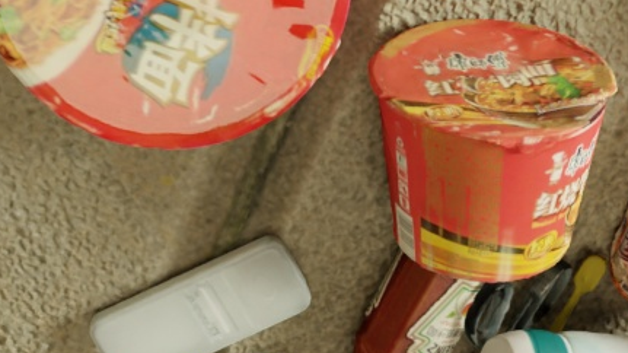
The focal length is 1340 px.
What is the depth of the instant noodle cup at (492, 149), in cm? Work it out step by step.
Endpoints: (492, 20), (492, 282)
True size ≈ 15.2 cm
Apparent size = 282 − 20 = 262 px
Depth = focal length × true size ÷ apparent size = 1340 × 15.2 ÷ 262 = 77.7 cm
